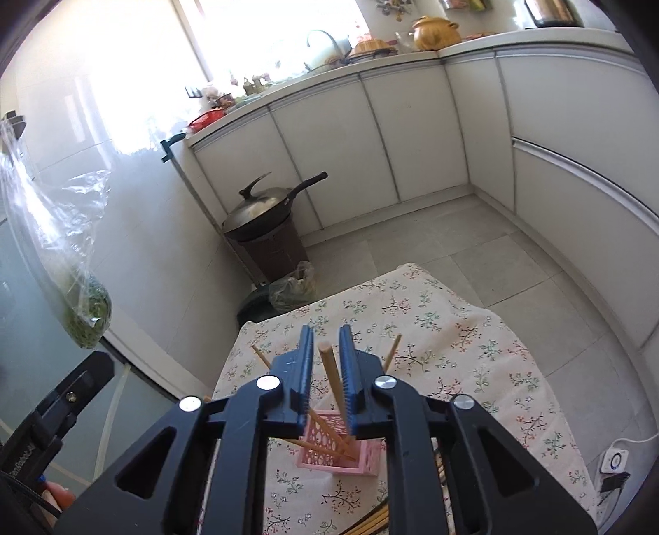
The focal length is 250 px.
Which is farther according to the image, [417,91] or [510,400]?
[417,91]

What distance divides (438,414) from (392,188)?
3.927 ft

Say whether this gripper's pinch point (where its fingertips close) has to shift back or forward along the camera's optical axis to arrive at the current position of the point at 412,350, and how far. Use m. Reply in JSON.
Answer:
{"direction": "forward", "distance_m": 0.259}

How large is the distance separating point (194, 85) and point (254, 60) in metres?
0.42

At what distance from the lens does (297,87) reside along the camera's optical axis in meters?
0.83

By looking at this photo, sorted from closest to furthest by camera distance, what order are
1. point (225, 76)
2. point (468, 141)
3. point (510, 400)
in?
1. point (510, 400)
2. point (468, 141)
3. point (225, 76)

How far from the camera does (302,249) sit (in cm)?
109.3

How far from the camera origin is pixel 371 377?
0.08 metres

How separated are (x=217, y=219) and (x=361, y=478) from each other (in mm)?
1114

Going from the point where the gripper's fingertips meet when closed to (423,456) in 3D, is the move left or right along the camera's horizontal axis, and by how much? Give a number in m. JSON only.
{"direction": "right", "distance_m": 0.023}

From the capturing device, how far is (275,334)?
1.758 feet

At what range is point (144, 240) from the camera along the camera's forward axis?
601 millimetres

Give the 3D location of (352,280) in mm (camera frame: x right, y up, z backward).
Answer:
(109, -36, -1020)

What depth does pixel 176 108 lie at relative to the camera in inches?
34.24

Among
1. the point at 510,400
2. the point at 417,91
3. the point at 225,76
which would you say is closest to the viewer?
the point at 510,400

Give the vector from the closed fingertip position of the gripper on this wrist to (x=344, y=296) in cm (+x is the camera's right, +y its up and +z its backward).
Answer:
(3.9, -1.7, -41.5)

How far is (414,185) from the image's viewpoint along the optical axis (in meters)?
1.13

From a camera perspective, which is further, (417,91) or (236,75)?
(236,75)

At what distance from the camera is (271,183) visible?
3.568ft

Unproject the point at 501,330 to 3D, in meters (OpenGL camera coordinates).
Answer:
(0.303, -0.100, -0.351)

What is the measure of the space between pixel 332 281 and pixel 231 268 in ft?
1.47

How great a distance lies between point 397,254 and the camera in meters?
1.05

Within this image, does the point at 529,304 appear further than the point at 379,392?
Yes

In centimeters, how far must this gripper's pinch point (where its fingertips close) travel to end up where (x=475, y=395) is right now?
30.5

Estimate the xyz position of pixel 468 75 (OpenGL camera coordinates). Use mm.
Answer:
(559, 769, -647)

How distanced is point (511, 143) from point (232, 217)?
42.63 inches

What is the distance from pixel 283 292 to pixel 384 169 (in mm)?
715
